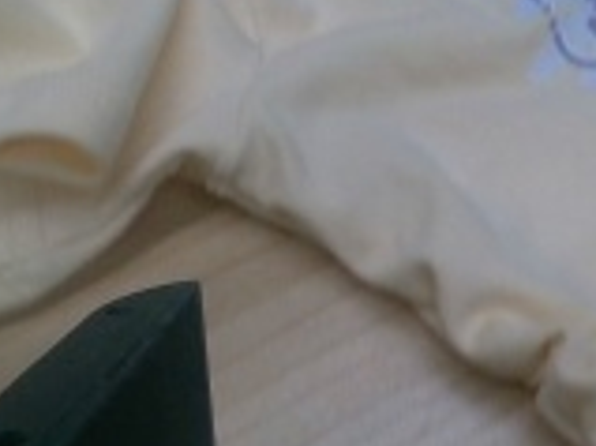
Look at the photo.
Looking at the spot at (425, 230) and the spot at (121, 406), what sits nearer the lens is the spot at (121, 406).
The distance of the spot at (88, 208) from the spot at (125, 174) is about 12 mm.
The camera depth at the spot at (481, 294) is 171 mm.
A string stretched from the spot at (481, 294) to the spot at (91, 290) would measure 84 mm.
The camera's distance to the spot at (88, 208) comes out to 196 mm.
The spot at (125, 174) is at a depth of 201 mm.
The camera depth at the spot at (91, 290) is 184 mm.
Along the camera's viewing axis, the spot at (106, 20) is 224 mm out.
